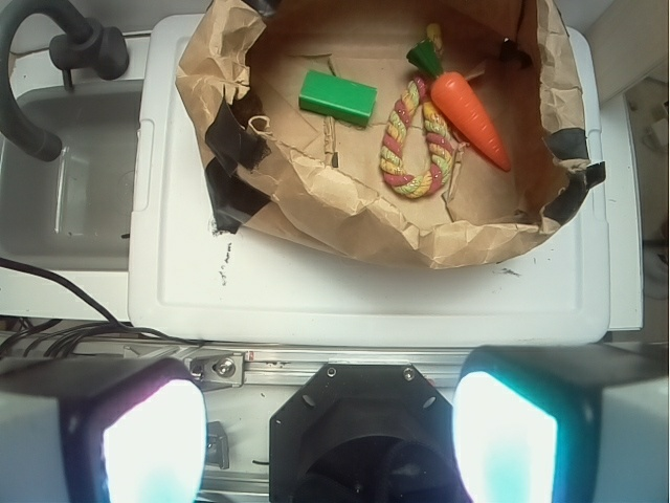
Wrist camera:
Q: How far into the scene is pixel (392, 96), counting from the camera? In cm, please.
A: 29.7 centimetres
Q: how far away is pixel (588, 232) from the camera in this shot
In cm, please.
A: 29.1 centimetres
Q: Report the point-to-point distance between pixel (62, 118) and pixel (433, 78). In cm, please.
A: 35.4 centimetres
Q: What is the depth value of pixel (153, 180)? In cm, please.
A: 30.0 centimetres
